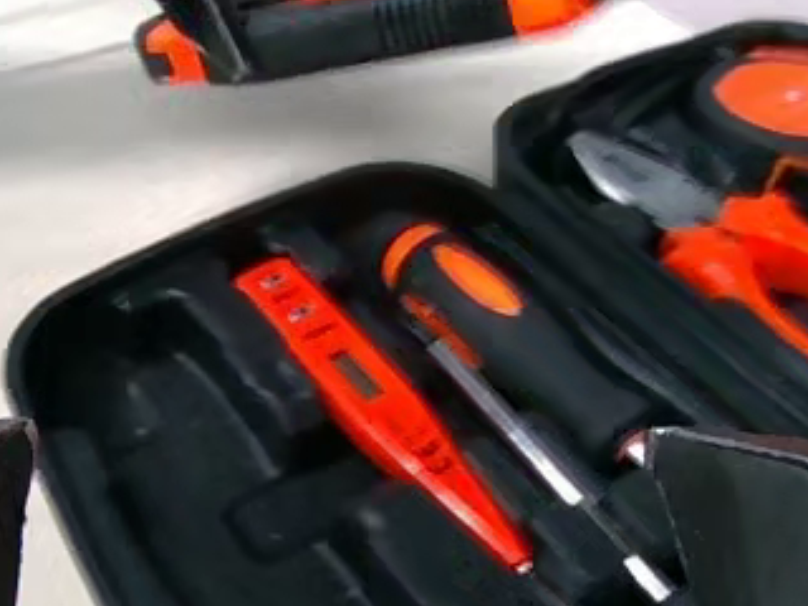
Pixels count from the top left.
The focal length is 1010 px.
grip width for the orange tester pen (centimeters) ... 2.0
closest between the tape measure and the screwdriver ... screwdriver
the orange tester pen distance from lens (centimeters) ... 23.0
